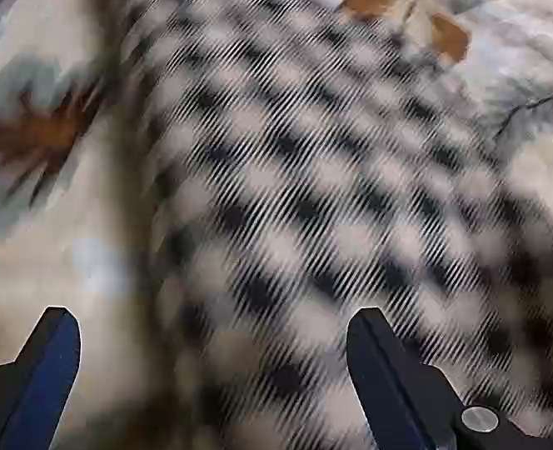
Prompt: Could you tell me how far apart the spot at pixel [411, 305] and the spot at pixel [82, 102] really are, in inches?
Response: The straight-line distance between the spot at pixel [411, 305] and the spot at pixel [82, 102] is 8.3 in.

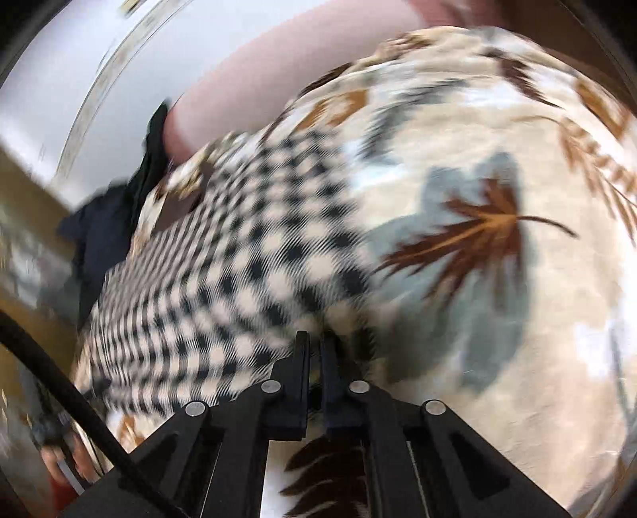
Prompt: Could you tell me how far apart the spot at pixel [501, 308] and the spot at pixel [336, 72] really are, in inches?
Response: The straight-line distance between the spot at pixel [501, 308] and the spot at pixel [336, 72] is 19.5 in.

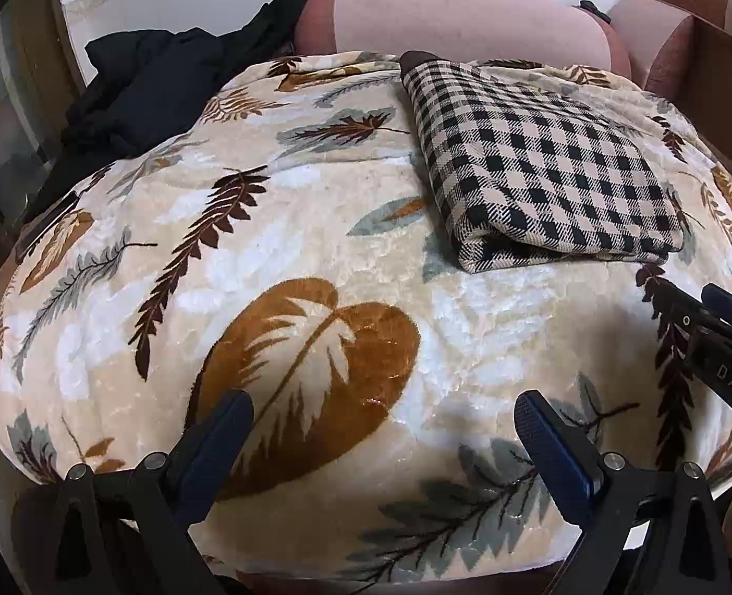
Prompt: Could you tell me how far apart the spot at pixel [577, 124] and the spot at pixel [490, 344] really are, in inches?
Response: The straight-line distance between the spot at pixel [577, 124] and the spot at pixel [490, 344] is 9.0 in.

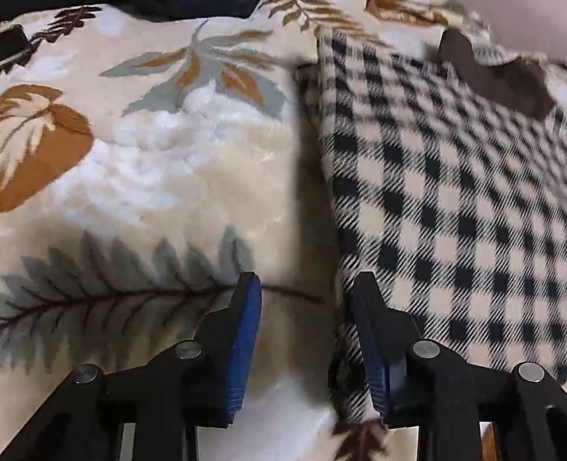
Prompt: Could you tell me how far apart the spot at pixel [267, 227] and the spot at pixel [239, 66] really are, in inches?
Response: The straight-line distance between the spot at pixel [267, 227] and the spot at pixel [239, 66] is 5.7 in.

